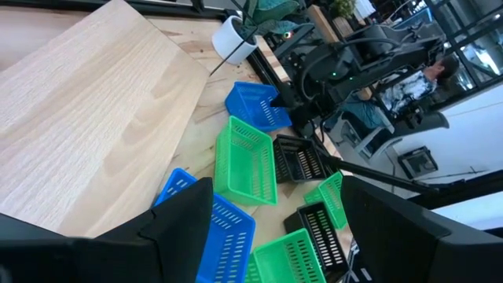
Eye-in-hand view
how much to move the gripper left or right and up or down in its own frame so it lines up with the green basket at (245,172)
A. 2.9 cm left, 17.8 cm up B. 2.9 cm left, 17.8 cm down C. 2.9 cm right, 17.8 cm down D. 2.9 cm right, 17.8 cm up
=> B
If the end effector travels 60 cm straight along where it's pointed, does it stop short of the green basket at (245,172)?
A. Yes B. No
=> B
